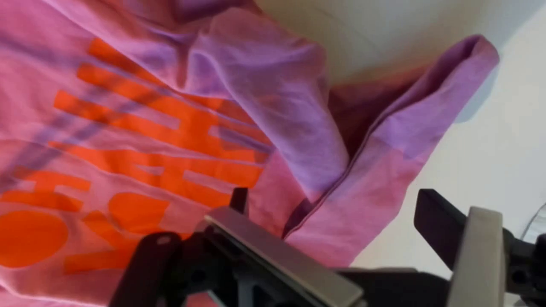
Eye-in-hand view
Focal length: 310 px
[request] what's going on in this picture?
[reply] a crumpled pink shirt with a bright orange print lies on a white surface, with a black and grey gripper reaching in from the bottom edge.
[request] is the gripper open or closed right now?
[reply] the gripper is open.
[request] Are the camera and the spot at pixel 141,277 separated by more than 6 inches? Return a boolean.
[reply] false
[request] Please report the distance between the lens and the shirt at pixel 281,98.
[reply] roughly 6.3 inches
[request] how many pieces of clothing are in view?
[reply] there's one piece of clothing in view.
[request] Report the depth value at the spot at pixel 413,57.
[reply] roughly 7.5 inches
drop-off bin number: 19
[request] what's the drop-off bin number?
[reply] bin 19
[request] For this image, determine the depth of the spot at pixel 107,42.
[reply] roughly 5.8 inches
